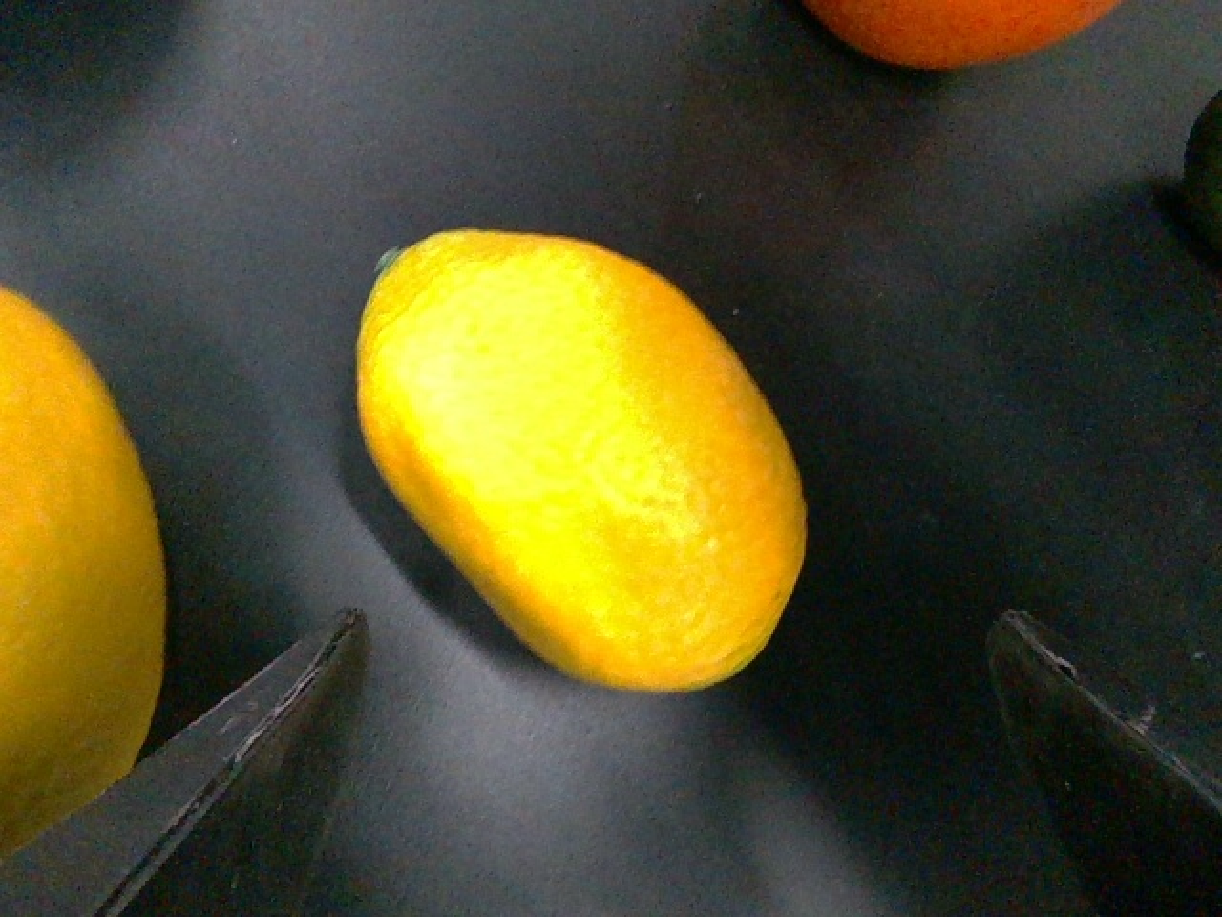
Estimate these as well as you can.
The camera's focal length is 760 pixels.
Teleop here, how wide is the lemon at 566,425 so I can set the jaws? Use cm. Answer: around 5cm
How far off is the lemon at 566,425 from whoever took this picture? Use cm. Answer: around 9cm
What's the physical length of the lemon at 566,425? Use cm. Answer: around 8cm
